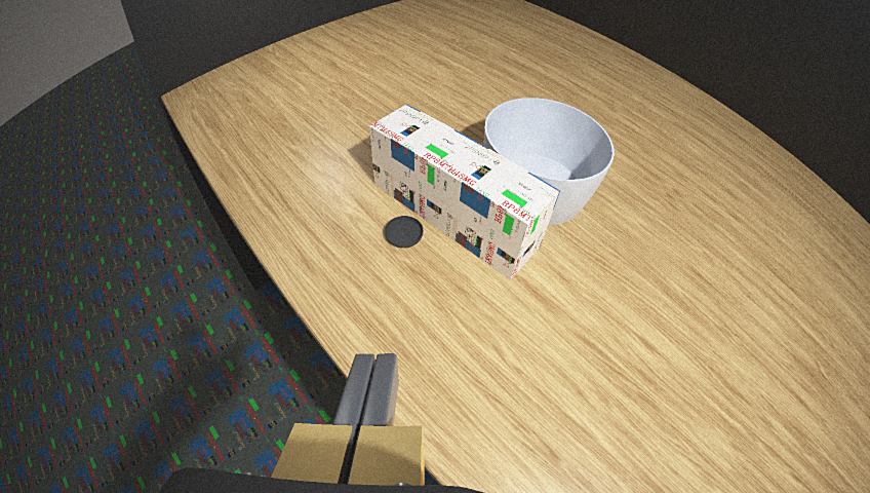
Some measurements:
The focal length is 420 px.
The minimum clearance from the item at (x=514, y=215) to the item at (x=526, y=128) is 4 millimeters.
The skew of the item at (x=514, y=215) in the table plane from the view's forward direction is 51°.
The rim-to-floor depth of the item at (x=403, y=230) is 7 millimeters.
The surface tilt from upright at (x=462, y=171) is 90°.
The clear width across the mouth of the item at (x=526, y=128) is 187 millimeters.
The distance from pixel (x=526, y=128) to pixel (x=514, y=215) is 268 millimeters.
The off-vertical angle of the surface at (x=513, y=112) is 4°.
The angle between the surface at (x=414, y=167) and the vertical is 0°.
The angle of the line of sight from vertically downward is 37°.
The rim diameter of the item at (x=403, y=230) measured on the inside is 52 millimeters.
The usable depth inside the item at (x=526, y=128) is 105 millimeters.
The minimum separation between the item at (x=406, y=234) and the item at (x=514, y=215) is 12 millimeters.
